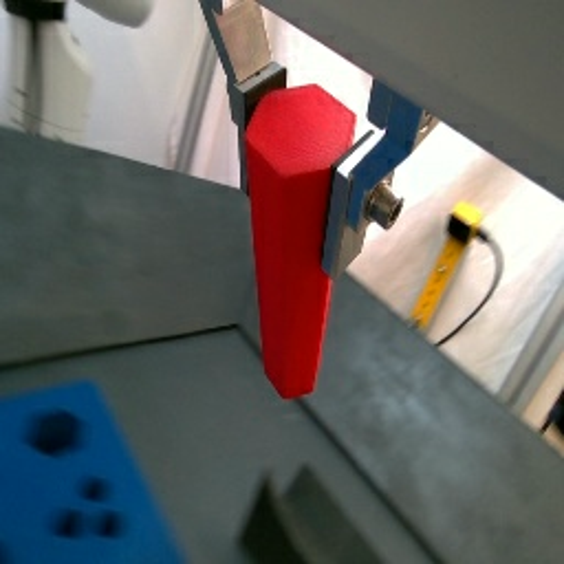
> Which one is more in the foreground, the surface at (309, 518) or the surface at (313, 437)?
the surface at (309, 518)
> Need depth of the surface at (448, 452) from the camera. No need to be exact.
497 mm
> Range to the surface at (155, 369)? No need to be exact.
477 mm
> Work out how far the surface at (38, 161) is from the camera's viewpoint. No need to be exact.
417 mm
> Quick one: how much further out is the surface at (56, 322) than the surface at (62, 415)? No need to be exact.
102 mm
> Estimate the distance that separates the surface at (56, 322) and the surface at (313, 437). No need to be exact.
370 mm
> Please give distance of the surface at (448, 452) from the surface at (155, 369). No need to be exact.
429 mm
